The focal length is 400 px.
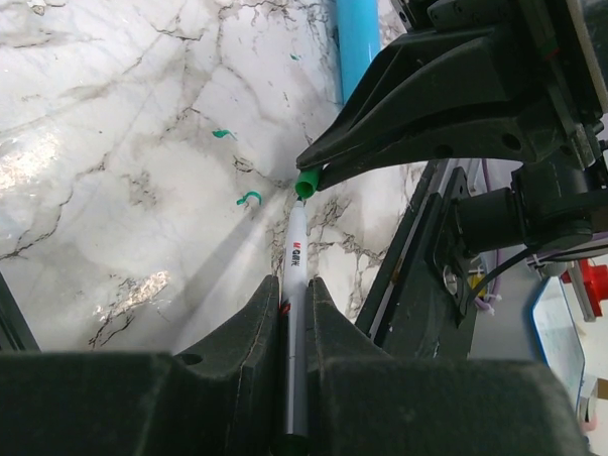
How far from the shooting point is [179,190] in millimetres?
176

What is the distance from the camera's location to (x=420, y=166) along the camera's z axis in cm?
41.2

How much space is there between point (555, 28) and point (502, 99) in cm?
2.5

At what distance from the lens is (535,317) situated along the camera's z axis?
618 millimetres

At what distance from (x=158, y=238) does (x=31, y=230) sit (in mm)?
45

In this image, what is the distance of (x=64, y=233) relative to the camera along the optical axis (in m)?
0.135

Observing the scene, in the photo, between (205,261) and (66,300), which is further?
(205,261)

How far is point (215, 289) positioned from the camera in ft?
0.583

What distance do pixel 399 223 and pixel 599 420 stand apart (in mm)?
2311

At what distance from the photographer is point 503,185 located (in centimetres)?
66.0

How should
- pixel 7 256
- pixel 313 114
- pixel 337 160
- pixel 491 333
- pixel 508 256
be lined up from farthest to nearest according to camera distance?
pixel 508 256 → pixel 491 333 → pixel 313 114 → pixel 337 160 → pixel 7 256

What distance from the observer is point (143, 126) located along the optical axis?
0.556ft

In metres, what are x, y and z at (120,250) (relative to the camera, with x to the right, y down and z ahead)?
(-0.069, 0.009, 0.149)

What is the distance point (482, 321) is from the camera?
0.440m

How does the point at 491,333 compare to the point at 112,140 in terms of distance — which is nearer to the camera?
the point at 112,140

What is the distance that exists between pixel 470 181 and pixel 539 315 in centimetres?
28.6

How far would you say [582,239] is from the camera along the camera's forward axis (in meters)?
0.339

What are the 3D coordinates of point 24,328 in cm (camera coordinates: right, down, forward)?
(-7.3, 2.6, 10.3)

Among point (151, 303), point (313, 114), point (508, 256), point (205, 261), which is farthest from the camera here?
point (508, 256)

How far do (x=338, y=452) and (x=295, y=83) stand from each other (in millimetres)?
265

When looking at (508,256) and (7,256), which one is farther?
(508,256)

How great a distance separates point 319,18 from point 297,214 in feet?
0.668

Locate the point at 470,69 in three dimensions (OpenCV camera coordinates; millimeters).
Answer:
(57, -54, 134)
